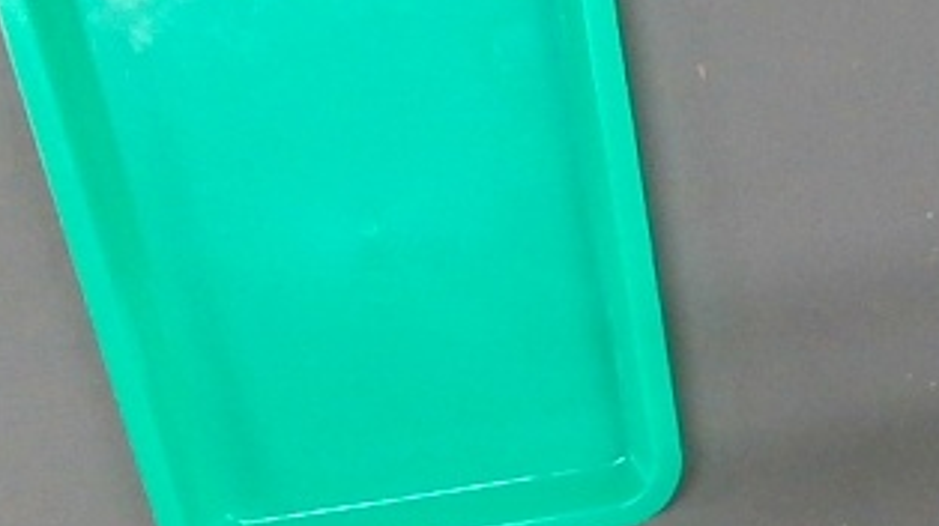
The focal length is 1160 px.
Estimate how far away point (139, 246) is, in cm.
55.6
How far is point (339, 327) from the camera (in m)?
0.58
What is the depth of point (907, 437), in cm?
60.3
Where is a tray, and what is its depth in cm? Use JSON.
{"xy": [321, 70], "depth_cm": 53.5}
